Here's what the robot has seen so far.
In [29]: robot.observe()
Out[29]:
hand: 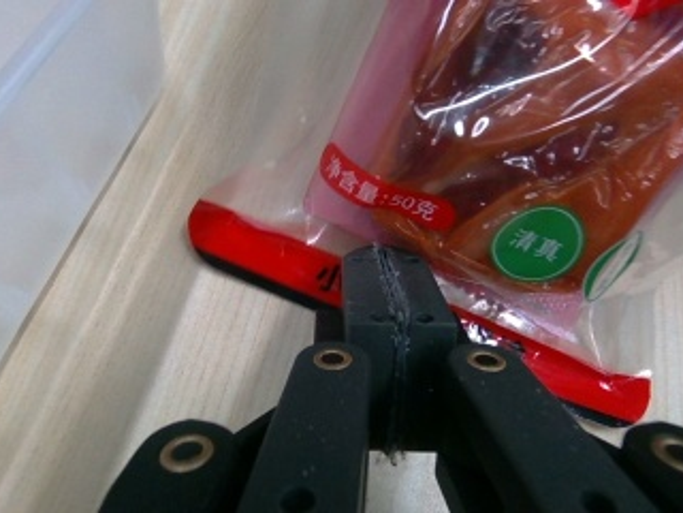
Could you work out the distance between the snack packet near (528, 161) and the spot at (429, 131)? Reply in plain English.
Straight-line distance, the snack packet near (528, 161) to the spot at (429, 131): 2.2 centimeters.
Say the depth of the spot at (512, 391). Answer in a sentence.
The z-distance from the camera to the spot at (512, 391) is 6.1 centimeters.
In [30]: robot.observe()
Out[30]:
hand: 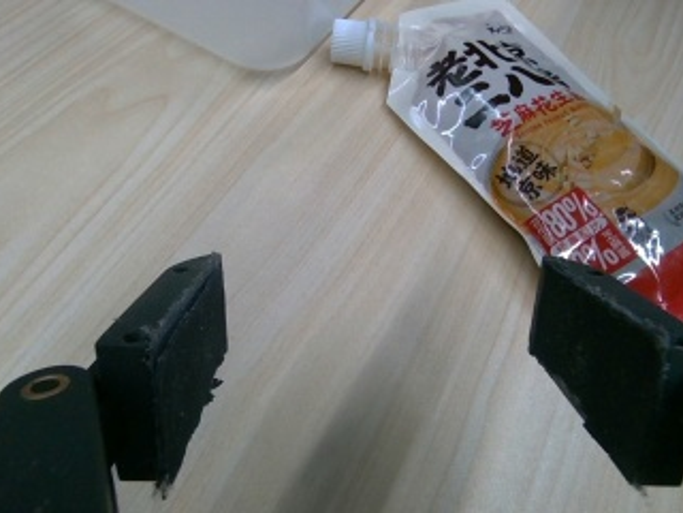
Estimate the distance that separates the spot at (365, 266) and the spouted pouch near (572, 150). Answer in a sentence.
The spouted pouch near (572, 150) lies at a distance from the spot at (365, 266) of about 8.5 centimeters.
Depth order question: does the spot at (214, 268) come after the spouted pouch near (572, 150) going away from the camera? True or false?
false
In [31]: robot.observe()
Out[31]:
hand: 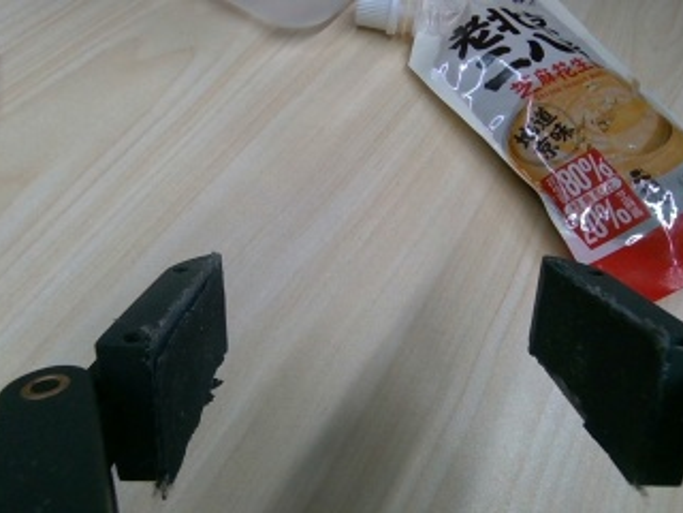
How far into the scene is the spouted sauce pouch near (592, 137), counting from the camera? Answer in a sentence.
The camera is separated from the spouted sauce pouch near (592, 137) by 16.3 centimeters.
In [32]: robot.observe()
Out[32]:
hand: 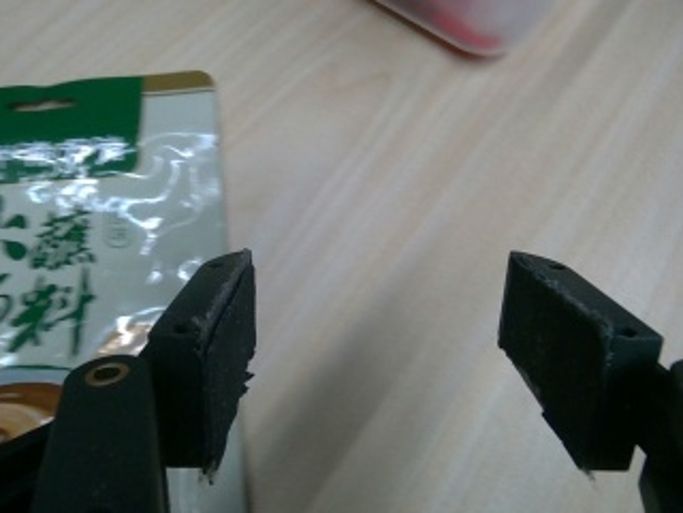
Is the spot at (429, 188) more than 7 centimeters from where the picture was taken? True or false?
true
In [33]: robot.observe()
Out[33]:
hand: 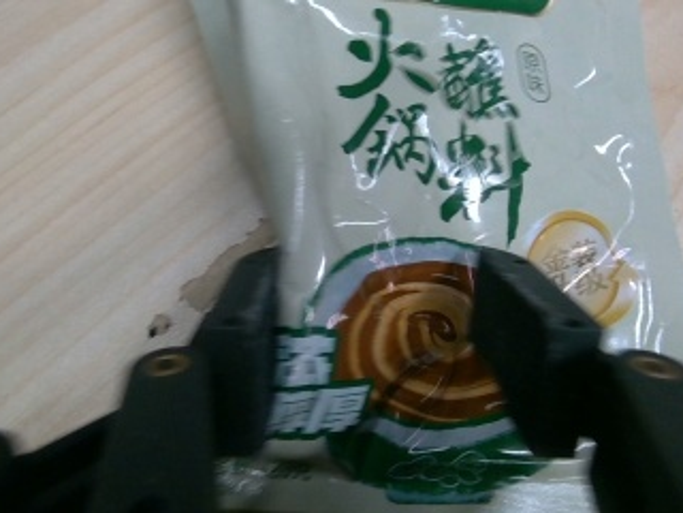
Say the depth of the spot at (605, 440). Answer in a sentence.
Along the camera's viewing axis, the spot at (605, 440) is 6.4 centimeters out.
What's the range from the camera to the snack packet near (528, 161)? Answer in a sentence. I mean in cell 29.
The depth at the snack packet near (528, 161) is 9.8 centimeters.
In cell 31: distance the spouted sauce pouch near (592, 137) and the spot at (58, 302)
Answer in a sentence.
Taking depth into account, the spouted sauce pouch near (592, 137) and the spot at (58, 302) are 18.3 centimeters apart.
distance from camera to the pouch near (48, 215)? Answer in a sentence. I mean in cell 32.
The z-distance from the camera to the pouch near (48, 215) is 15.7 centimeters.
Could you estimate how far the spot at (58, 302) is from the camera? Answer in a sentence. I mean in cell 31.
Seen from the camera, the spot at (58, 302) lies at a depth of 13.6 centimeters.
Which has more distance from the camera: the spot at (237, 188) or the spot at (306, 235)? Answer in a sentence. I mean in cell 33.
Ranking the spot at (306, 235) and the spot at (237, 188) by depth, the farther comes out as the spot at (237, 188).
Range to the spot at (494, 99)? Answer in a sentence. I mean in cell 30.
The distance between the lens and the spot at (494, 99) is 17.3 centimeters.
